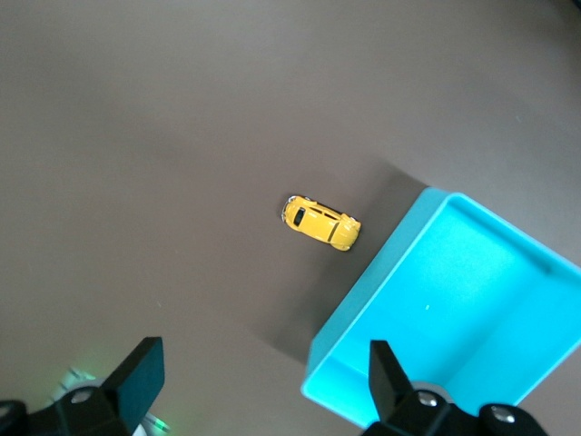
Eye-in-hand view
- object width the yellow beetle car: 4.4 cm
- max dimension of the yellow beetle car: 10.8 cm
- the turquoise bin z-depth: 51.2 cm
- the yellow beetle car depth: 46.7 cm
